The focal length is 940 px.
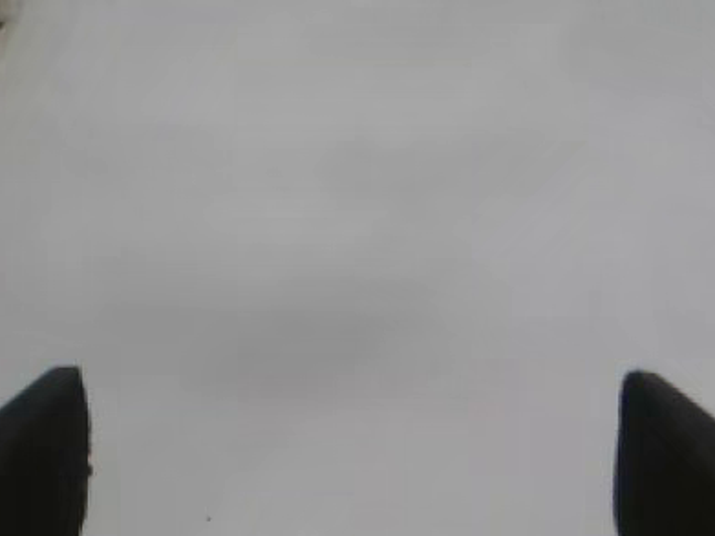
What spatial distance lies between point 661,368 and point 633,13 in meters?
0.167

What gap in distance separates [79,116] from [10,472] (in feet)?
1.069

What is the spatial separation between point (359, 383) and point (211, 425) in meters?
0.054

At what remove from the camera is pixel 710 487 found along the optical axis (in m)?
0.096

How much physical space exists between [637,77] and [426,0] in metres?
0.100

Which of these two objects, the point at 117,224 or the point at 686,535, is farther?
the point at 117,224

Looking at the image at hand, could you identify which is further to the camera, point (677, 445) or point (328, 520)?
point (328, 520)

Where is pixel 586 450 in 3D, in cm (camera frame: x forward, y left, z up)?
(33.0, -7.8, -6.2)

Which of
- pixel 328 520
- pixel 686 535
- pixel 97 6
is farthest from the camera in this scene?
pixel 97 6

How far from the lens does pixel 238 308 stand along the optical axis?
35.7cm

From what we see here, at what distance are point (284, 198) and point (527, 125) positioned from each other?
107mm

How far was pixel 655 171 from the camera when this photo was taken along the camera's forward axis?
1.241 feet

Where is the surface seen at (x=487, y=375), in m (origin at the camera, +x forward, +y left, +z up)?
(0.343, -0.047, -0.039)

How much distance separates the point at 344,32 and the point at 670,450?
338 millimetres

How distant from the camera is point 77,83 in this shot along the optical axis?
1.338 feet

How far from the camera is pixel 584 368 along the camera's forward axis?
34.3cm

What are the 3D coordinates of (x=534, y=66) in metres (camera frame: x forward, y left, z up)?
(0.403, -0.077, 0.088)

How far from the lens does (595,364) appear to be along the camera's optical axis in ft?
1.126

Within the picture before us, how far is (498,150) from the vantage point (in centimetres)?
38.5

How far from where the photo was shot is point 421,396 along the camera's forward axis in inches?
13.39

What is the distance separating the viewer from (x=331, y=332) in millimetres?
352

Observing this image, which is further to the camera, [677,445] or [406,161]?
[406,161]

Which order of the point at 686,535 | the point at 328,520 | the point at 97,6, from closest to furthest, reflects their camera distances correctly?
the point at 686,535 < the point at 328,520 < the point at 97,6
